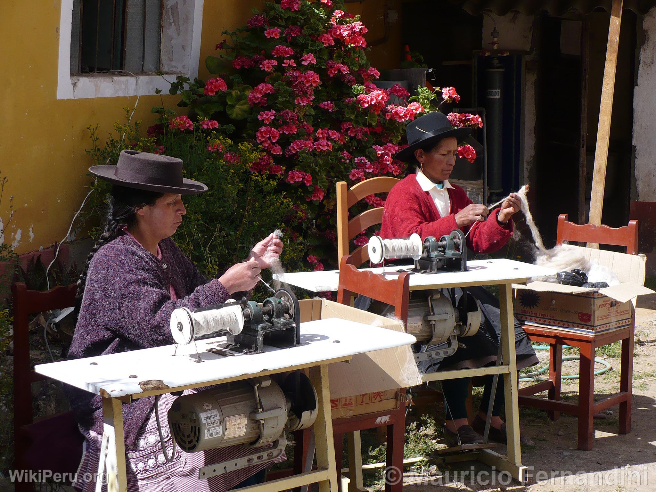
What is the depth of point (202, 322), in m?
4.97
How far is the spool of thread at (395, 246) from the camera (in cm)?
747.3
